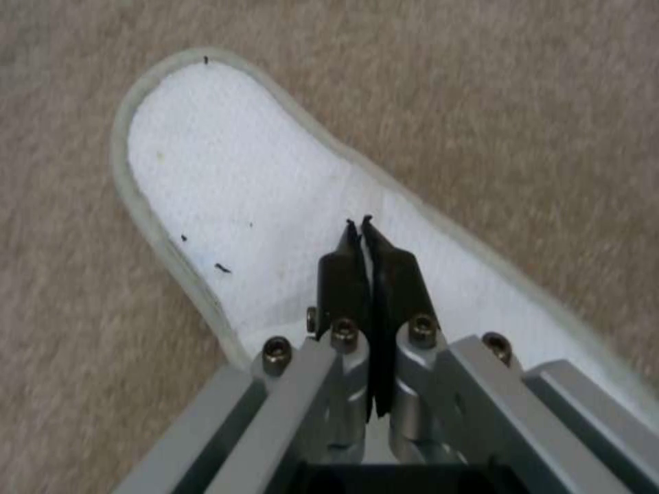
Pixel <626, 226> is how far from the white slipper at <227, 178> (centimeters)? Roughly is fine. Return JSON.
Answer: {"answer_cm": 19}
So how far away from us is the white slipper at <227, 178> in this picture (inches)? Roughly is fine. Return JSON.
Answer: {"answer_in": 6}
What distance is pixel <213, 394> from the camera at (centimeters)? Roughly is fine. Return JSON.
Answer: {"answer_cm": 7}
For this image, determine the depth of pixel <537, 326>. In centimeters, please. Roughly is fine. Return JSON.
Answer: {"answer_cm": 14}
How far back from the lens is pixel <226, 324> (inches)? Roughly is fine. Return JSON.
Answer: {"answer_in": 6}
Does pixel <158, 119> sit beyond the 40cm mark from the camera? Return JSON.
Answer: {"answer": false}
